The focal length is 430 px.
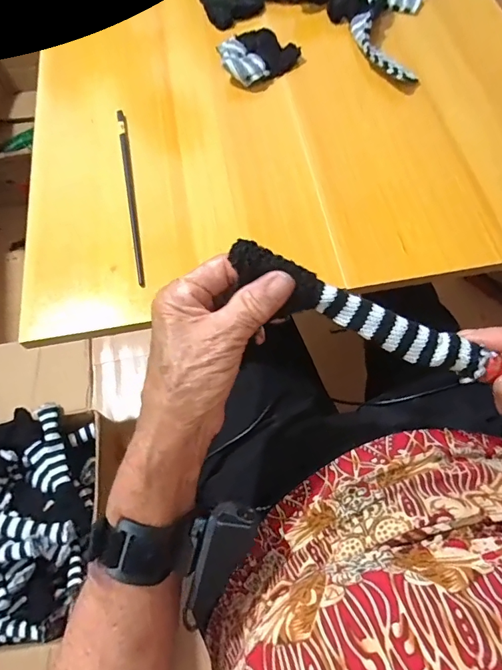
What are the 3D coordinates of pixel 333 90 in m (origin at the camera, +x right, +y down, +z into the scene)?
(0.099, -0.292, 0.508)

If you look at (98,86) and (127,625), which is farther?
(98,86)

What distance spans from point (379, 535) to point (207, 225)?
31.3 cm

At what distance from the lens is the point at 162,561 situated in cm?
25.4

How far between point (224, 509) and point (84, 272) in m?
0.264

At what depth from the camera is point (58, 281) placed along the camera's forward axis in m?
0.402

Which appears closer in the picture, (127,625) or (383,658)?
(383,658)

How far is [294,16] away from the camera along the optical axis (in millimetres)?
573

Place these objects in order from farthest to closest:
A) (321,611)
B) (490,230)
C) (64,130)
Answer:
(64,130) → (490,230) → (321,611)

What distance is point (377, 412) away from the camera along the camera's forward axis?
44.0cm

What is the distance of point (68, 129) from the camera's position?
48.1cm

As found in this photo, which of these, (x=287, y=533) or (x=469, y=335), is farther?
(x=287, y=533)

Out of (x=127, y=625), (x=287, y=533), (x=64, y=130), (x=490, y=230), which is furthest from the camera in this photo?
(x=64, y=130)

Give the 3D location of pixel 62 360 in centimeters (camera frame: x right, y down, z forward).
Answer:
(-29.3, 4.0, 66.1)

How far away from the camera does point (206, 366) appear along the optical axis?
23.7 cm

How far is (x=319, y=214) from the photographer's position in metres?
0.426

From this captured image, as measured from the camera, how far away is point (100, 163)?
1.506ft

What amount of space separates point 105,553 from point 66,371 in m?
0.461

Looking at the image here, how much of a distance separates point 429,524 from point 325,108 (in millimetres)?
446

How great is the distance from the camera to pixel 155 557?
0.248 metres

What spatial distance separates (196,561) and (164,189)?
0.352 m

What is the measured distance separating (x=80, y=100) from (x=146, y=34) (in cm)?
15.4

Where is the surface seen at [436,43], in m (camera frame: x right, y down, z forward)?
(0.236, -0.371, 0.543)
